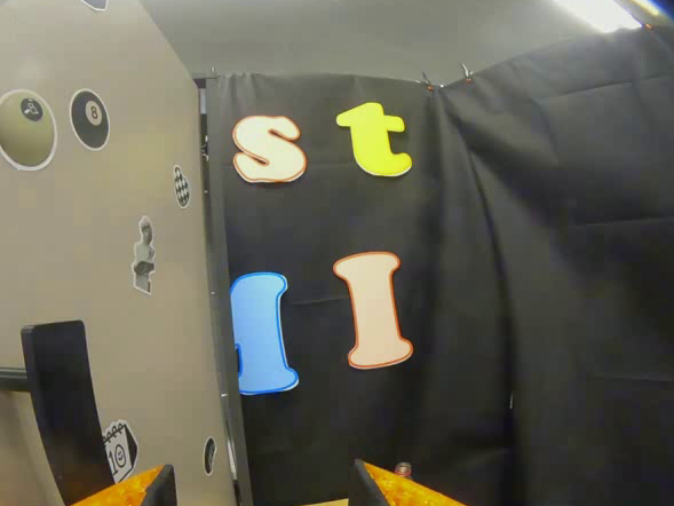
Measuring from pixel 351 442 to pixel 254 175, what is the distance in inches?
31.68

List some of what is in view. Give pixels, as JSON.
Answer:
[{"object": "door", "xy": [61, 274]}]

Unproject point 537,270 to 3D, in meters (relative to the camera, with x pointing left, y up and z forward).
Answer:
(-0.497, -0.024, 0.836)

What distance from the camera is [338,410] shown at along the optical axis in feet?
2.751

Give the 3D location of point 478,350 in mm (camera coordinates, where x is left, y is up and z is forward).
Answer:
(-371, -265, 883)

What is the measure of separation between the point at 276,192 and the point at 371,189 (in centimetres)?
24.4

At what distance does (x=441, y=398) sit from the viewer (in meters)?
0.862

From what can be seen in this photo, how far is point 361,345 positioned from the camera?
2.887 feet

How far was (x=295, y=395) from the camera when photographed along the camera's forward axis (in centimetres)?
82.6

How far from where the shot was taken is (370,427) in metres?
0.844

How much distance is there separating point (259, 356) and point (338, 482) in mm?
447

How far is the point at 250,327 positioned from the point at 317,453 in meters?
0.407

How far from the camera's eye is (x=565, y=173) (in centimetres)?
78.3

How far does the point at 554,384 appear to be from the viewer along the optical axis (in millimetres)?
739

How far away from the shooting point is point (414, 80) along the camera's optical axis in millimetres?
1112

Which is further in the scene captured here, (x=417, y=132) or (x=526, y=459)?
(x=417, y=132)
